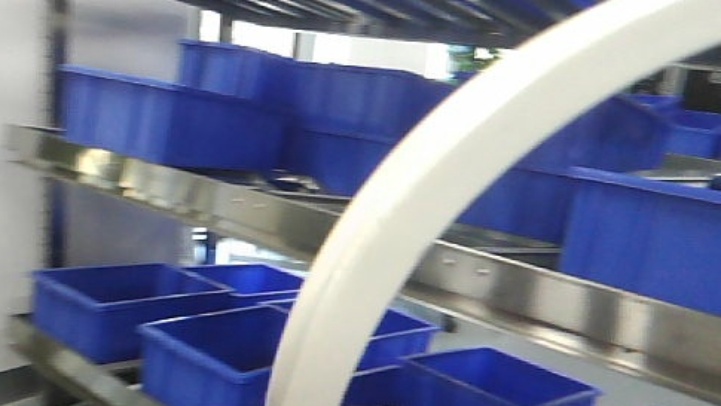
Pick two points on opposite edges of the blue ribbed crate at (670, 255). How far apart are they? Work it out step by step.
Real span ≈ 13.7 cm
Opposite edges: (662, 299), (684, 187)
Span in pixels = sqrt((684 - 662)^2 + (299 - 187)^2) = 114 px
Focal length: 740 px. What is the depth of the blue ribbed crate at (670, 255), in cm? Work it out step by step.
Depth = focal length * real span / span in pixels = 740 * 13.7 / 114 = 88.9 cm
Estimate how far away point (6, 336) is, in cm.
234.2
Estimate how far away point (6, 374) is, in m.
2.564
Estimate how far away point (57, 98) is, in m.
2.080
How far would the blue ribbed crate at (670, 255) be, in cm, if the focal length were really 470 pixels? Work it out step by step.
Depth = focal length * real span / span in pixels = 470 * 13.7 / 114 = 56.5 cm
